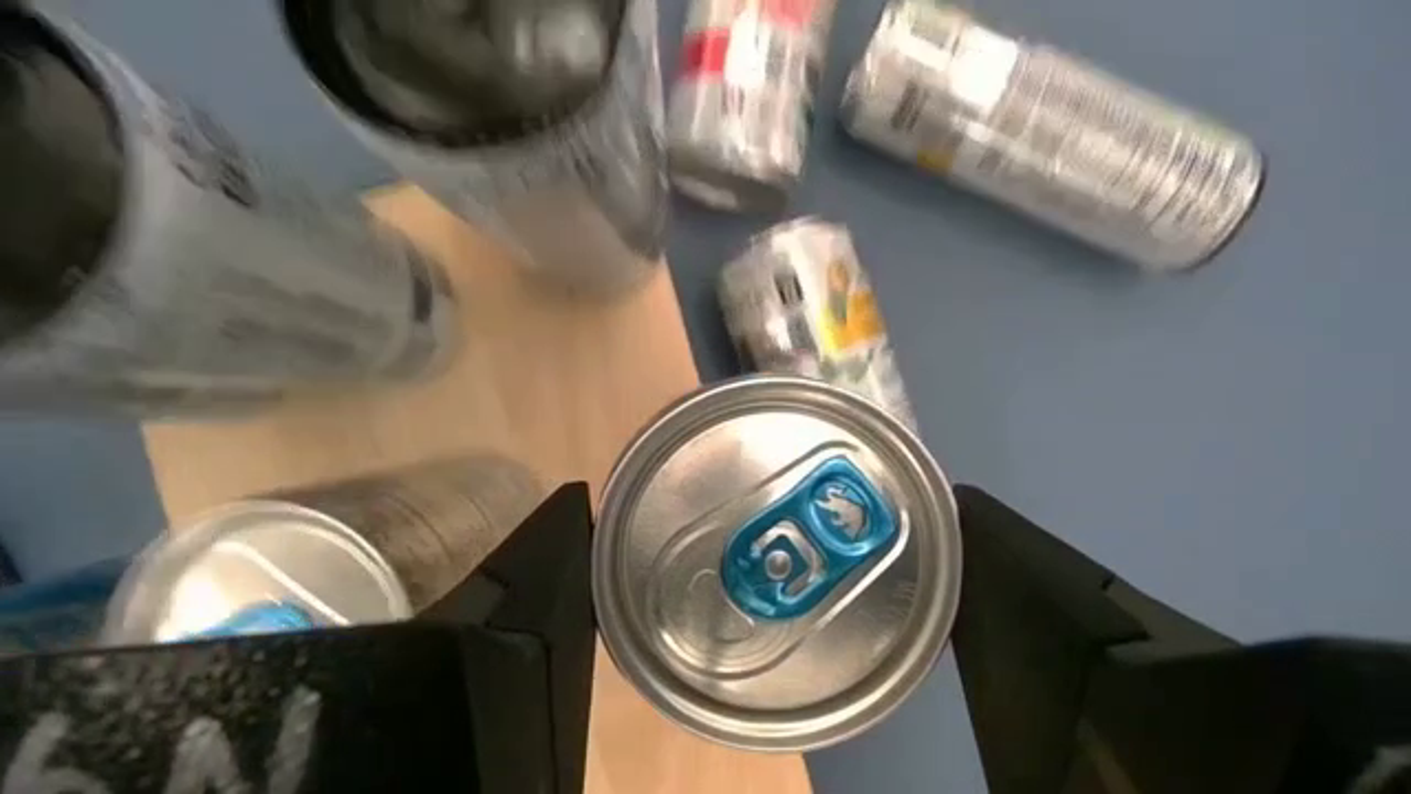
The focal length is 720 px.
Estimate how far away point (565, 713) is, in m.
0.078
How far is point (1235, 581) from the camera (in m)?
0.323
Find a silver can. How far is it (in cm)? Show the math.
Location: (777, 541)
Edge pixels: (777, 378), (777, 750)
Size in pixels = 750 − 378 = 372 px
Physical size ≈ 5.0 cm
Depth = focal length × physical size / size in pixels = 720 × 5.0 / 372 = 9.7 cm
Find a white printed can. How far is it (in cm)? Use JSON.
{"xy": [252, 296], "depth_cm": 13.5}
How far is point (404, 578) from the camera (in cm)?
12.8
